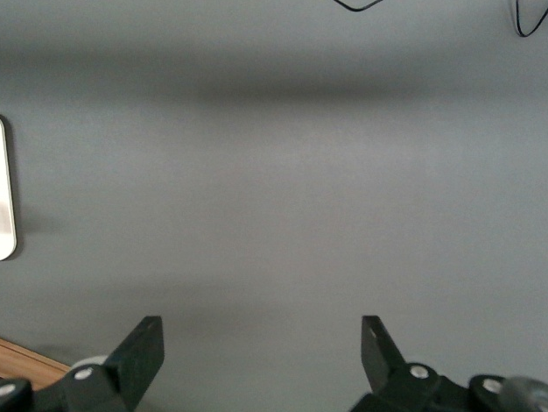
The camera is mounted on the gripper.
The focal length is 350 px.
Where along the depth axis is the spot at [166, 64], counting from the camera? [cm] 56.3 cm
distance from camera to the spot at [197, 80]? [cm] 56.6 cm
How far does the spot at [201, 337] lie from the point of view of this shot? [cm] 62.7 cm
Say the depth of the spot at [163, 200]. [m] 0.592 m
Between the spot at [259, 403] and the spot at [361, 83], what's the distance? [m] 0.599 m
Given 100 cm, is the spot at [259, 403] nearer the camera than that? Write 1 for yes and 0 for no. 1
